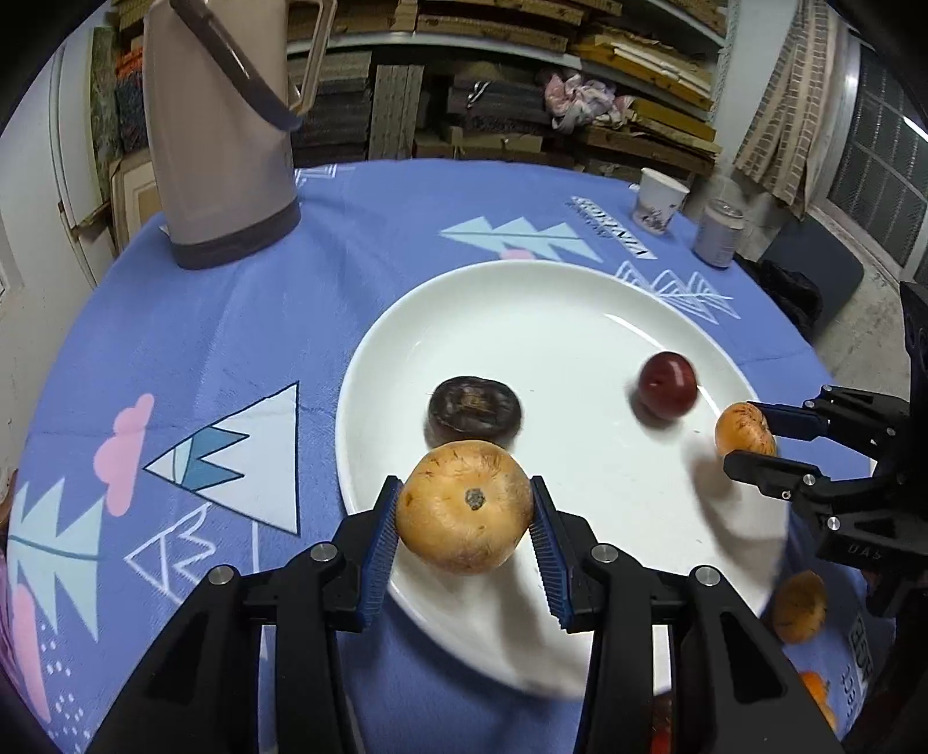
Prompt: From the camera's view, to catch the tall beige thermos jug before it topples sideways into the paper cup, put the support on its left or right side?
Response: right

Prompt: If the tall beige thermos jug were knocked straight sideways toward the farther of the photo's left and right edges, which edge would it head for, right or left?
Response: right

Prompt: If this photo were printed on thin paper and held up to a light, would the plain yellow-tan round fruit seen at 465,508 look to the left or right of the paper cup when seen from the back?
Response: right

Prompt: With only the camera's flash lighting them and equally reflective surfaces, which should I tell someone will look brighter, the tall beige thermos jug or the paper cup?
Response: the tall beige thermos jug

